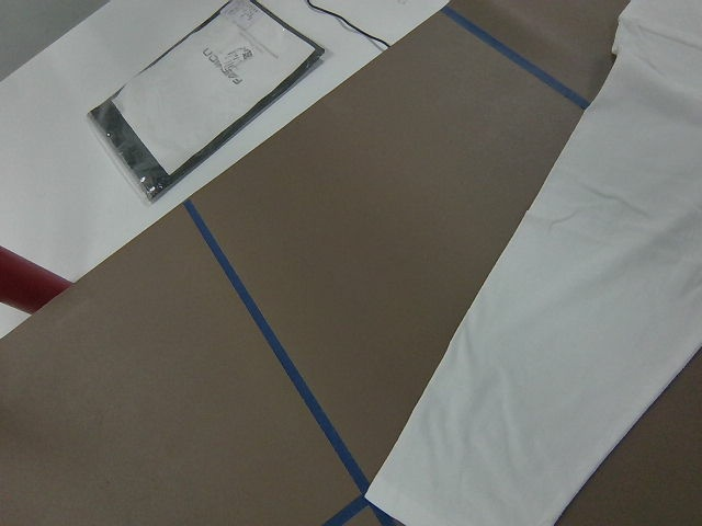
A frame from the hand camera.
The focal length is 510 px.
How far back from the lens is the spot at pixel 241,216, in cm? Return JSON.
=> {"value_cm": 58.8}
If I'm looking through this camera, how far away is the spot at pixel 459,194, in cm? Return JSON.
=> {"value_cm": 52.2}
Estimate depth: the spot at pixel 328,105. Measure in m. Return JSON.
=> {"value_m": 0.622}
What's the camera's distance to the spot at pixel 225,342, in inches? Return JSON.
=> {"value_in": 20.7}
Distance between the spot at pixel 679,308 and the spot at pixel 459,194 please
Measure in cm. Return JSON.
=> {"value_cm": 21.9}
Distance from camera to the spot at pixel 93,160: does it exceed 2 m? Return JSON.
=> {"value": false}
